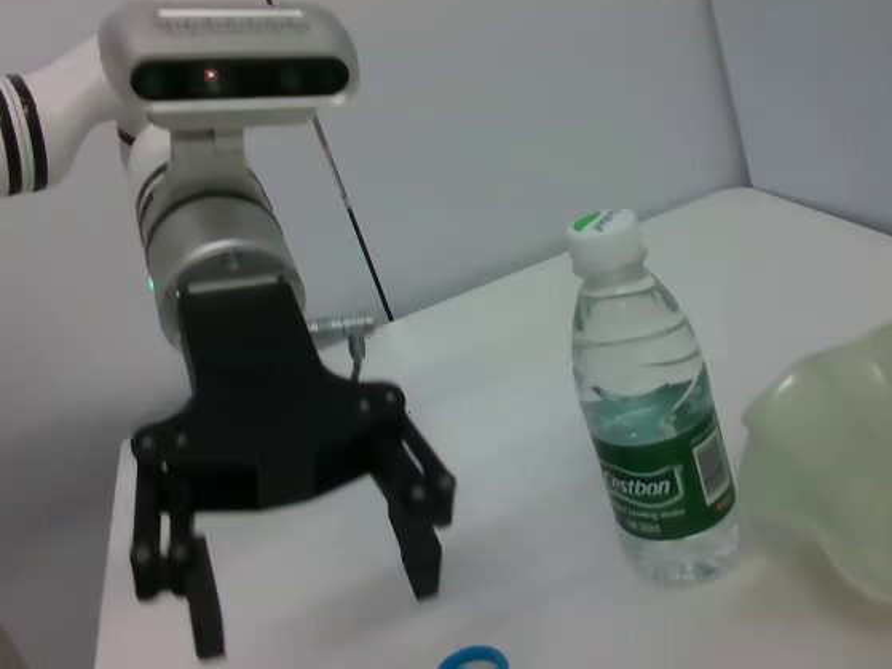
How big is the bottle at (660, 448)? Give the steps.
True span ≈ 18.0 cm
Edge pixels: (593, 212), (698, 579)
Span in pixels = √((698 - 593)² + (579 - 212)²) = 382 px
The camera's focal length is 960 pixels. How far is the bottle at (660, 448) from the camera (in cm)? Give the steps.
Depth = focal length × true span / span in pixels = 960 × 18.0 / 382 = 45.2 cm
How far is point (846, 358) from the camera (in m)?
0.50
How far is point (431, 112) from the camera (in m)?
0.82
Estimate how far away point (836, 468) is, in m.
0.47
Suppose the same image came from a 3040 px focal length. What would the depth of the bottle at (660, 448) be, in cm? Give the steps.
Depth = focal length × true span / span in pixels = 3040 × 18.0 / 382 = 143.2 cm
